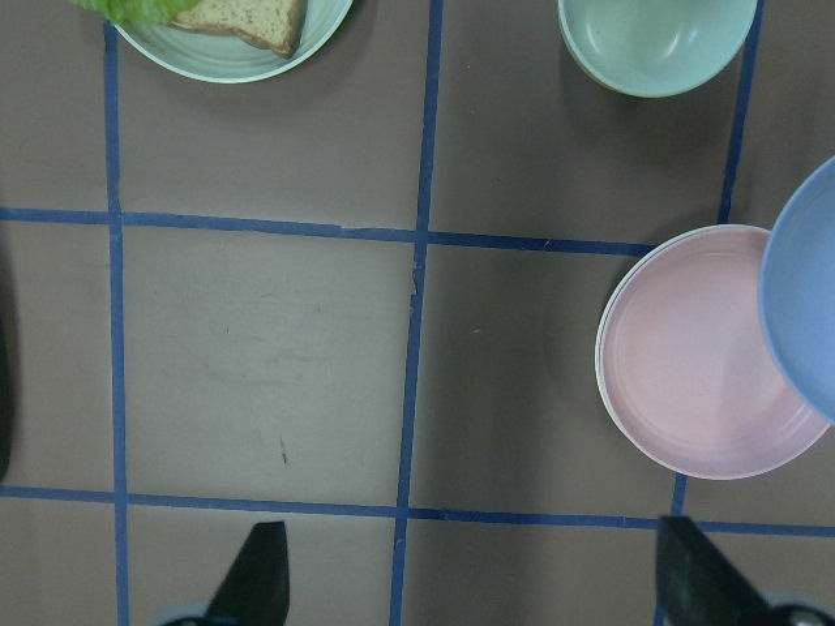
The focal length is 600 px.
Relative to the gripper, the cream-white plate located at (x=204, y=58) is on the left.
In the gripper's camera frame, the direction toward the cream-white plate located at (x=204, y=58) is up.
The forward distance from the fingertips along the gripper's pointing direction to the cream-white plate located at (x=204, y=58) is 31.6 cm.
